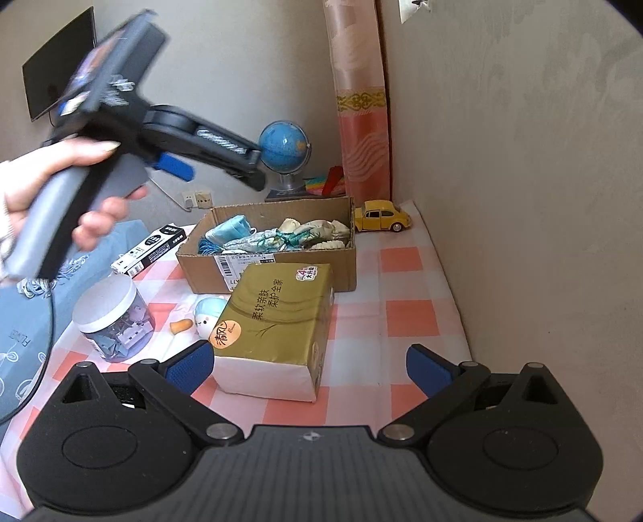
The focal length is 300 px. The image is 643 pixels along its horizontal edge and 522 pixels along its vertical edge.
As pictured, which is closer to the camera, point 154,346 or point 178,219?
point 154,346

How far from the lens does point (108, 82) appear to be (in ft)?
0.365

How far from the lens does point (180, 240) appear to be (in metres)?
0.542

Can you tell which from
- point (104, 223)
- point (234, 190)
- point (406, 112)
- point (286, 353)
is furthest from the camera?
point (234, 190)

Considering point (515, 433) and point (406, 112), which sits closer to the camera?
point (515, 433)

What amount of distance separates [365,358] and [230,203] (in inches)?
51.31

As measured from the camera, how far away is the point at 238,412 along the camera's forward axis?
249 mm

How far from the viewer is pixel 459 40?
0.660 ft

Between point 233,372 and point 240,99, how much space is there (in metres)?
1.240

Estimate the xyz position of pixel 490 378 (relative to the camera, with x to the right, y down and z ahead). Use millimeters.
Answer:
(55, 32, 77)

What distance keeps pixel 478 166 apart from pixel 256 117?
116.4cm

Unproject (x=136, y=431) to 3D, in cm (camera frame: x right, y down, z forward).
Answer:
(-3.6, 3.2, 4.8)

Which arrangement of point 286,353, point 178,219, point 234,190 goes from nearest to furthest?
point 286,353 → point 234,190 → point 178,219

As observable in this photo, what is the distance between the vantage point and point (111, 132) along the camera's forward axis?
0.436ft

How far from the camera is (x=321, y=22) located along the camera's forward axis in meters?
0.879

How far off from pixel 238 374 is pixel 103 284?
245 millimetres

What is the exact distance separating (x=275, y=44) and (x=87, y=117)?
120.5 cm

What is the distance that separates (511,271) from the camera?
0.191m

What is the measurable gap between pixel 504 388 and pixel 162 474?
0.297ft

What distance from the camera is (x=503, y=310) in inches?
8.07

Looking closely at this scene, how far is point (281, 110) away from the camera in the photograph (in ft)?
3.729

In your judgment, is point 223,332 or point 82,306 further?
point 82,306

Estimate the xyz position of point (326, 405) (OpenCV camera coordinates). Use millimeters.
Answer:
(12, 114, 246)
